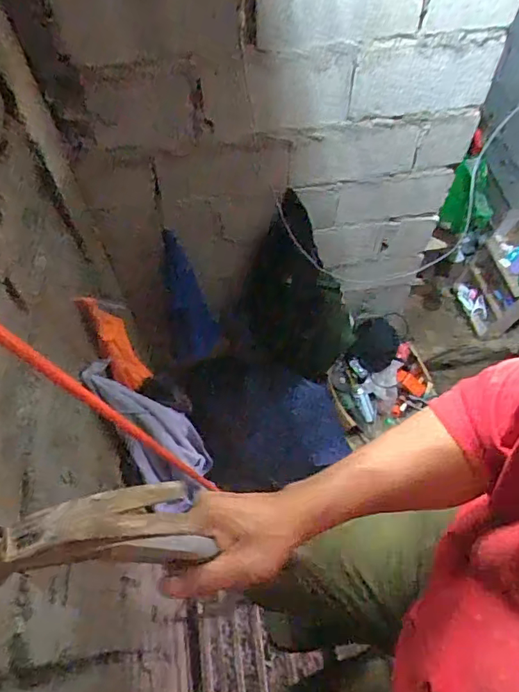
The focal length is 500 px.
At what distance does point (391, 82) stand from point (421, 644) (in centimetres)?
121.6

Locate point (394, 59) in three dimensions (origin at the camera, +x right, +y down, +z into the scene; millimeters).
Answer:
(318, -676, 1183)

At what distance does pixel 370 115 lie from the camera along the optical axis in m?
1.313

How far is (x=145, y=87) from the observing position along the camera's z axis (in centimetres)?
108.7

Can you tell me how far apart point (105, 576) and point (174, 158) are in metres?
1.114

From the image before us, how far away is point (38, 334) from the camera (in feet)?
3.424

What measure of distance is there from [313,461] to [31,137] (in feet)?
5.467

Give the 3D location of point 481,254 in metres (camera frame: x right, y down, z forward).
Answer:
(1.077, -0.443, 2.435)

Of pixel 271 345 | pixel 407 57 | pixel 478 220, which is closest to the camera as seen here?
pixel 407 57

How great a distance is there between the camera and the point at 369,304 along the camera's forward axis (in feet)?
6.611

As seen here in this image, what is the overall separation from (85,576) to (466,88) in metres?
1.582

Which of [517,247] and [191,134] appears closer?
[191,134]

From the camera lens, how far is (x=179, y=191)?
4.730ft

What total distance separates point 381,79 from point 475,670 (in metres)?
1.245

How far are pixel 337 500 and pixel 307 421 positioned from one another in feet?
5.751

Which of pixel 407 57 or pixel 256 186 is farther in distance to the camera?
pixel 256 186

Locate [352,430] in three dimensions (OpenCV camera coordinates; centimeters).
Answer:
(39.6, 35.8, 213.1)

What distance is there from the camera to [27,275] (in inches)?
42.12

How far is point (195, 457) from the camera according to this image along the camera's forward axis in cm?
176.3

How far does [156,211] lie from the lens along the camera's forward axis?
4.944ft

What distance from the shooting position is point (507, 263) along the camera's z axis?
7.832 ft

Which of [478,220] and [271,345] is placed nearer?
[271,345]

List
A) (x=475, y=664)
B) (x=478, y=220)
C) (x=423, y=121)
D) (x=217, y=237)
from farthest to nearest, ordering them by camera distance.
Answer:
(x=478, y=220), (x=217, y=237), (x=423, y=121), (x=475, y=664)
